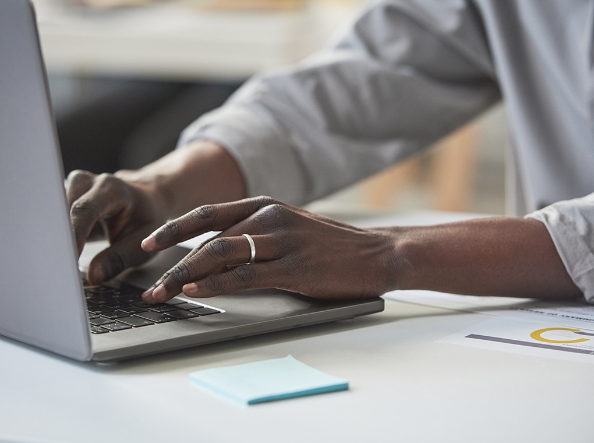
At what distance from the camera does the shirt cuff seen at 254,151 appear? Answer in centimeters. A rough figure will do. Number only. 119
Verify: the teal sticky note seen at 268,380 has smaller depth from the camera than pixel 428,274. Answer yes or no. Yes
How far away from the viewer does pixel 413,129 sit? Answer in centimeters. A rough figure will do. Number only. 133
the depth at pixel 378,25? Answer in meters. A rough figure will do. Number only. 1.33
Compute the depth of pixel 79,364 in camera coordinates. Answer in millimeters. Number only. 751
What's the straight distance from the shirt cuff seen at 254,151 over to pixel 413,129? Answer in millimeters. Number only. 227
